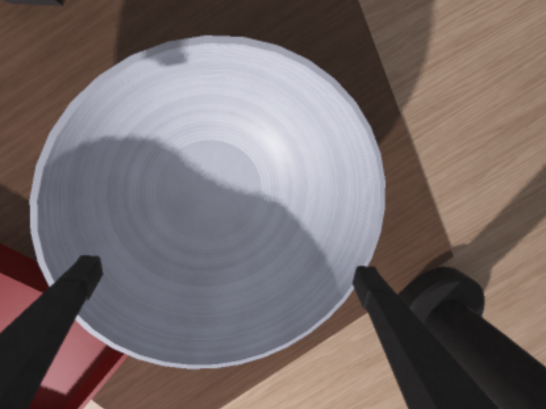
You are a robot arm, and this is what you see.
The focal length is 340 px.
> I need to line up with the bowl at (209, 200). How far sideways (meters)? Answer in JSON. Count left as positive.
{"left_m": 0.018}
> The point at (229, 225) within 0.2 meters of the fingers' ends? Answer in JSON.
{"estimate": true}
> After going 0.063 meters forward, am I still short of the bowl at (209, 200)? Answer in JSON.
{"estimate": true}
> Should the TCP slide left or right to align with the point at (497, 50)? Answer in JSON.
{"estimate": "right"}
> Report the distance the point at (497, 50) lies ahead of the fingertips along the gripper's heading. Use meters. Answer in JSON.
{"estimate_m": 0.171}
> Tell me whether the point at (497, 50) is above or below the gripper axis in the wrist view, and how far. Use meters. Answer in JSON. Count down as positive.
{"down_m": -0.076}
